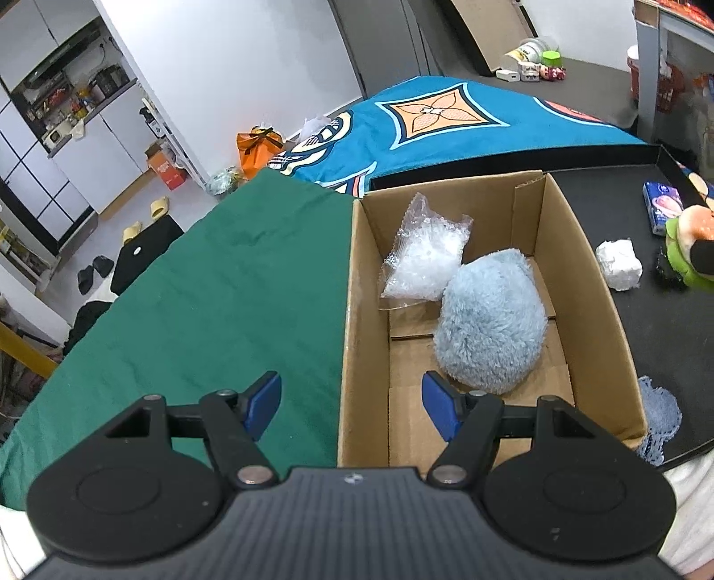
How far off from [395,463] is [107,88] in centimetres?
279.7

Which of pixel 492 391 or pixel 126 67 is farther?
pixel 126 67

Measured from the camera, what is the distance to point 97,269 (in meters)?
1.43

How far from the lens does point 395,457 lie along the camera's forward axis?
0.21 m

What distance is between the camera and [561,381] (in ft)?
0.65

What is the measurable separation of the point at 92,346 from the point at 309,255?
1.345ft

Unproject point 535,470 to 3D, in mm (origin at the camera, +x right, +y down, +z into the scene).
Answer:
(38, 36, 54)

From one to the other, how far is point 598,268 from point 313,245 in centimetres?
30.4

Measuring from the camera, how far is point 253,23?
983 millimetres

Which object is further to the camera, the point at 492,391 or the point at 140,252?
the point at 140,252

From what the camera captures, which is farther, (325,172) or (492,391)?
(325,172)

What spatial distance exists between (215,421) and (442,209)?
0.705 ft

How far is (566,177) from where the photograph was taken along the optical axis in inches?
12.28

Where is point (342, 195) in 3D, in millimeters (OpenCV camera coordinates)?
(-12, -135, 424)

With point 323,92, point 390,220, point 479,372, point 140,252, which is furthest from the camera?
point 323,92

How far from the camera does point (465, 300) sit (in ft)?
0.60

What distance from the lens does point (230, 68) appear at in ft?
3.50

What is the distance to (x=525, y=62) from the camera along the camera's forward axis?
20.87 inches

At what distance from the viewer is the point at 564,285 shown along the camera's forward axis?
20.3cm

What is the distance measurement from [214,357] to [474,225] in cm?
29.1

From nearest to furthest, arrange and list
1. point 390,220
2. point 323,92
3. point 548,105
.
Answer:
point 390,220, point 548,105, point 323,92

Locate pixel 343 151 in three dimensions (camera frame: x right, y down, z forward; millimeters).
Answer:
(-14, -226, 479)

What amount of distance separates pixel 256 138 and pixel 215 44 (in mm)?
474
